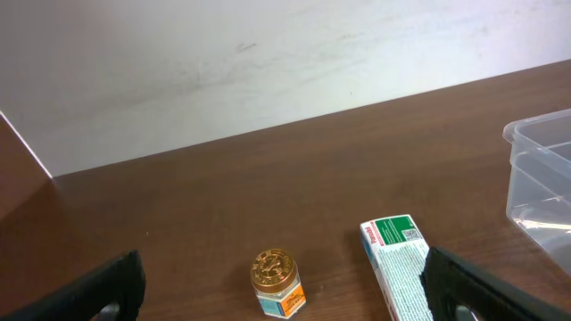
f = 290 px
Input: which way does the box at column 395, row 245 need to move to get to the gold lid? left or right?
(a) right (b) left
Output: b
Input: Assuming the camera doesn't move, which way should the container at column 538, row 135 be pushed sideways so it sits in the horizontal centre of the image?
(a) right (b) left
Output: b
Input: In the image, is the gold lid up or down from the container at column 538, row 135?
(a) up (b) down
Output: b
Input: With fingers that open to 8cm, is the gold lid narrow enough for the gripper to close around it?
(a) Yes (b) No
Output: a
